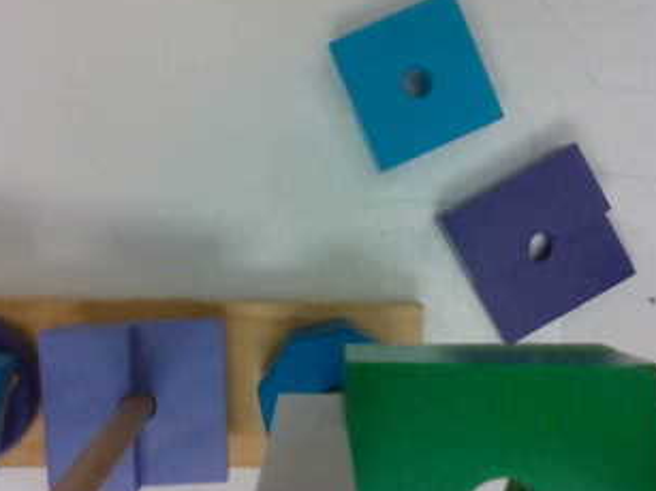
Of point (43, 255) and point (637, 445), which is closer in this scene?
point (637, 445)

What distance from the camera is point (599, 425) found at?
107 mm

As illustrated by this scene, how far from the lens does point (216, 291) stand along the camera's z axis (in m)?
0.355

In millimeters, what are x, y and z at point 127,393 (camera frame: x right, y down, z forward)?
(-90, 67, 297)

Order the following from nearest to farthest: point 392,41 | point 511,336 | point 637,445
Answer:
point 637,445 → point 392,41 → point 511,336

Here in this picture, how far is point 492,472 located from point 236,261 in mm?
261

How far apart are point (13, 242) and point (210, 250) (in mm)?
102

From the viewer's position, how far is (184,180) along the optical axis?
1.151 feet

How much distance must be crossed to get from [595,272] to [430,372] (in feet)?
0.916

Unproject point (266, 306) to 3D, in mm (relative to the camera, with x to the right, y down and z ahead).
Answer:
(-32, 32, 339)

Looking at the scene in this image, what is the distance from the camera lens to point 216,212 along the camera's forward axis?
0.353 m

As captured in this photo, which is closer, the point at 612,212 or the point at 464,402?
the point at 464,402

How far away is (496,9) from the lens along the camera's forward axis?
351 millimetres

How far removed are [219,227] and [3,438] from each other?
0.476 ft

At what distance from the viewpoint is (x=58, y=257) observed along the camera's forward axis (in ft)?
1.150

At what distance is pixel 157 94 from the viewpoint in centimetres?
34.6

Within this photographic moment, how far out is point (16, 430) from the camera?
319 millimetres

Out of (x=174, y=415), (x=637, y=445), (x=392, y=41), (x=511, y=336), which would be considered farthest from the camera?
(x=511, y=336)

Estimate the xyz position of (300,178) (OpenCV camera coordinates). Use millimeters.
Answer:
(-15, -36, 354)

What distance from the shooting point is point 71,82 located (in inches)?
13.54

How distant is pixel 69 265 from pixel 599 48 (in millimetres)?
308

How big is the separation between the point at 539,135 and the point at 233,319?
19.2 cm

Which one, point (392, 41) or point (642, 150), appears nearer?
point (392, 41)
